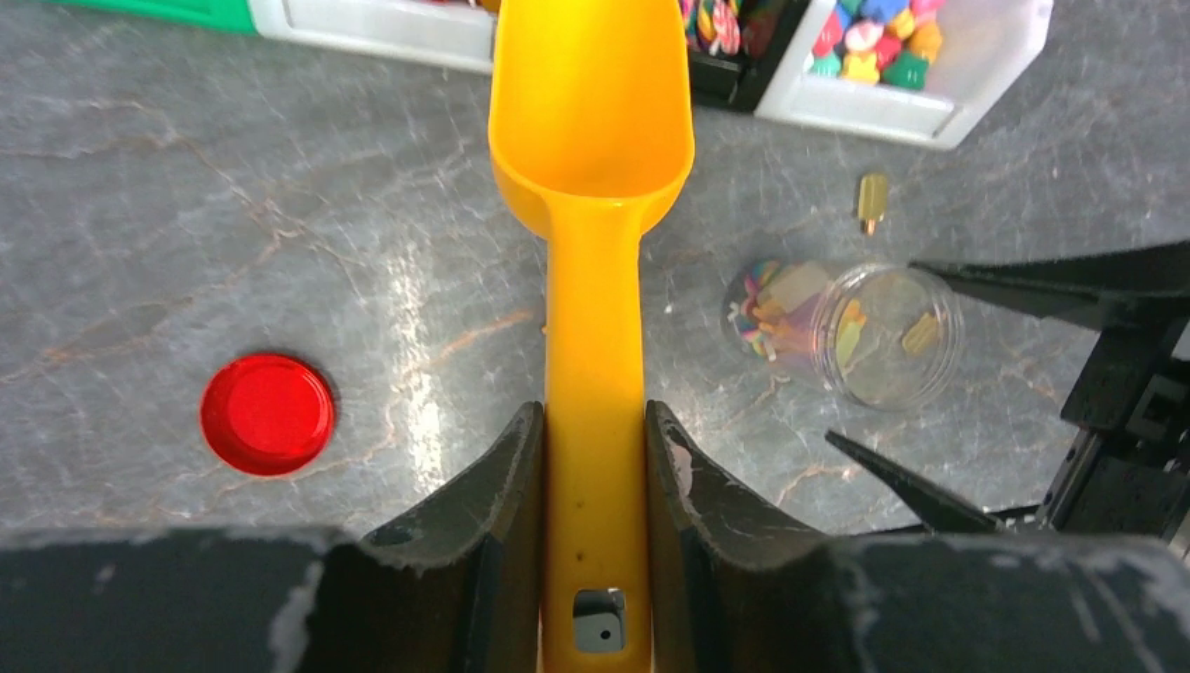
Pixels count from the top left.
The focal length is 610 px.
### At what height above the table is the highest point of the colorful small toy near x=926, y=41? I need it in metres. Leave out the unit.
0.021

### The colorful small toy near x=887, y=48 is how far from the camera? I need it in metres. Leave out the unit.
0.336

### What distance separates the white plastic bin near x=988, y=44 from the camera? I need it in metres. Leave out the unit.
0.306

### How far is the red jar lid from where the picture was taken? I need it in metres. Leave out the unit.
0.321

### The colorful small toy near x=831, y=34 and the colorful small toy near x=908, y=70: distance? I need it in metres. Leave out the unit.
0.049

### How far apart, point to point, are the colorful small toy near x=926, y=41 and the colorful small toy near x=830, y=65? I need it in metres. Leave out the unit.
0.059

